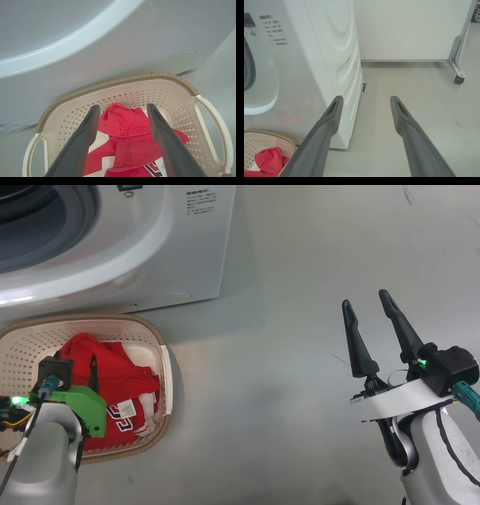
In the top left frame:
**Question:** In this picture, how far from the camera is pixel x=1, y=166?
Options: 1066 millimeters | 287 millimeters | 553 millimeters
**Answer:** 287 millimeters

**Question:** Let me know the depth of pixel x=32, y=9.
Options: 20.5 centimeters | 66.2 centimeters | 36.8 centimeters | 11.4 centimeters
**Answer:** 11.4 centimeters

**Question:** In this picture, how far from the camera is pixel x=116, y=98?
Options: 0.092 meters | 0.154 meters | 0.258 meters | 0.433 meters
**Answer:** 0.258 meters

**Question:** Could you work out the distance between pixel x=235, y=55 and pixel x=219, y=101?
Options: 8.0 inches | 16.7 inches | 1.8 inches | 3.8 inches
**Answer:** 8.0 inches

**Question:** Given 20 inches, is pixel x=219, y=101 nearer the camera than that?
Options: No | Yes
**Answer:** Yes

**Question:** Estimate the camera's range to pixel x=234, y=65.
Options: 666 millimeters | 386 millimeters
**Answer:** 386 millimeters

